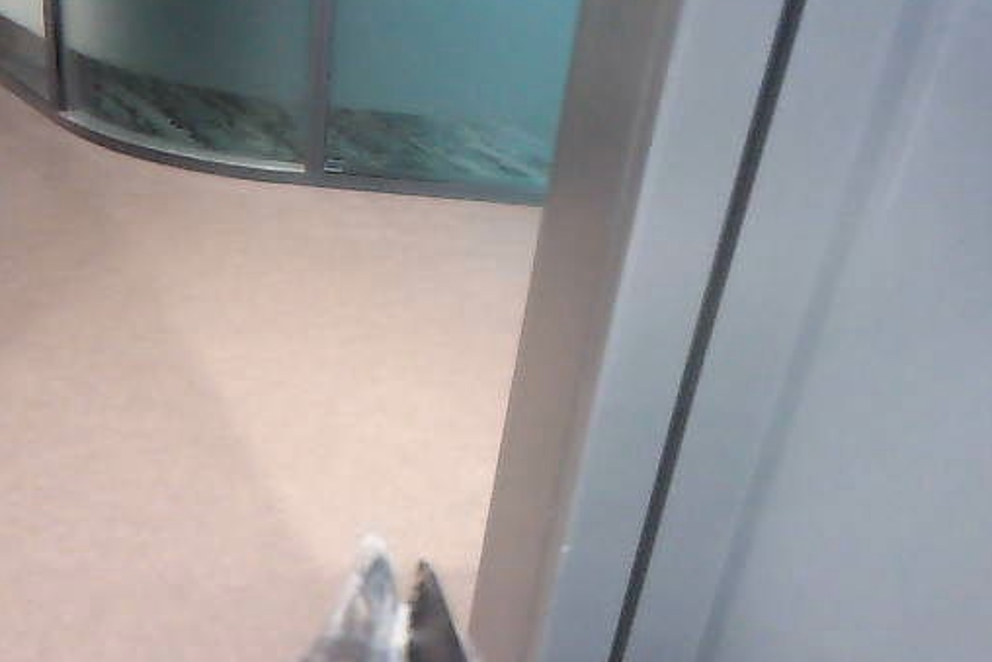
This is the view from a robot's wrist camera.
From the lens, the grey metal frame post located at <592, 418> is about 9.3 inches away.
Relative to my fingers, the grey metal frame post located at <592, 418> is on my right.
